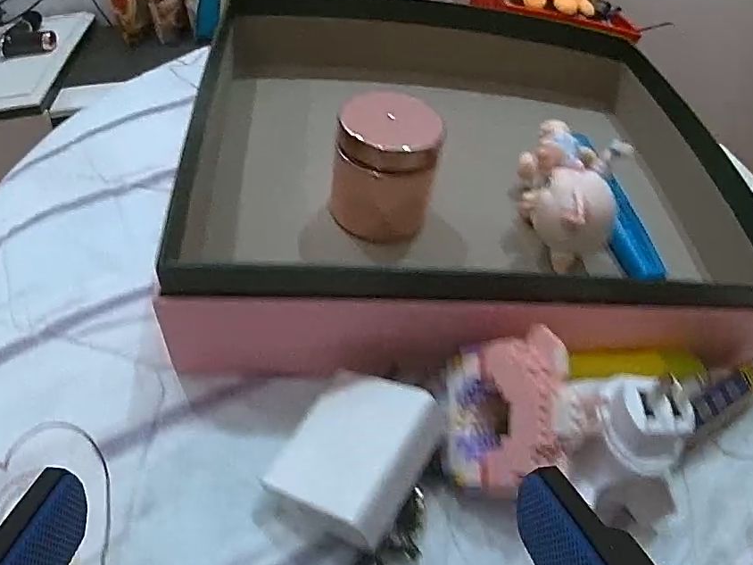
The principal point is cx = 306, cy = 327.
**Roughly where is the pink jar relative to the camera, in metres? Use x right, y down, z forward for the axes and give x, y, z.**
(0.038, -0.074, 0.211)

